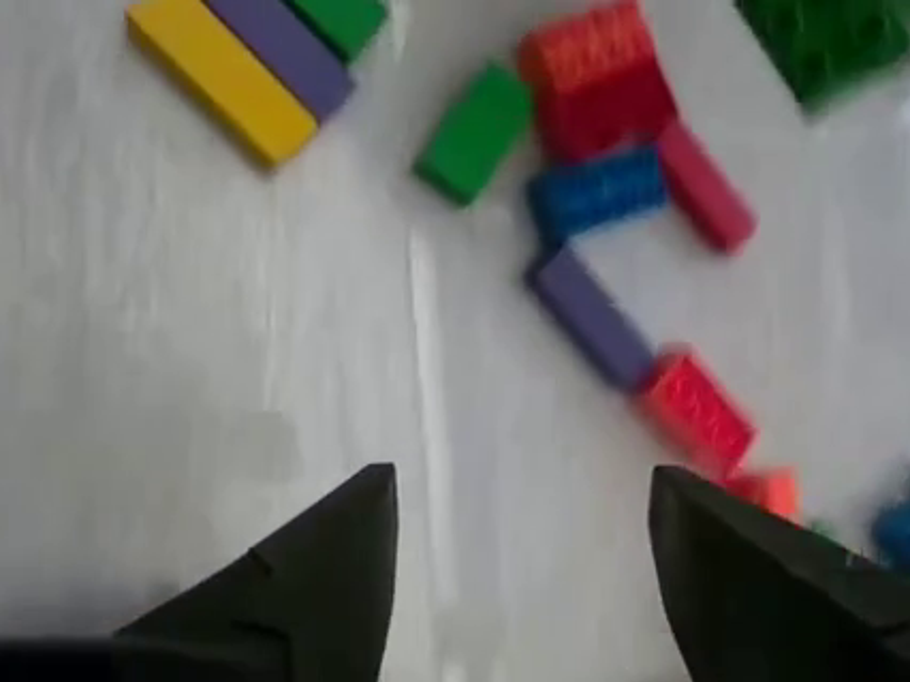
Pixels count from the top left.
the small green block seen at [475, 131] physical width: 3 centimetres
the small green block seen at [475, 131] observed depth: 31 centimetres
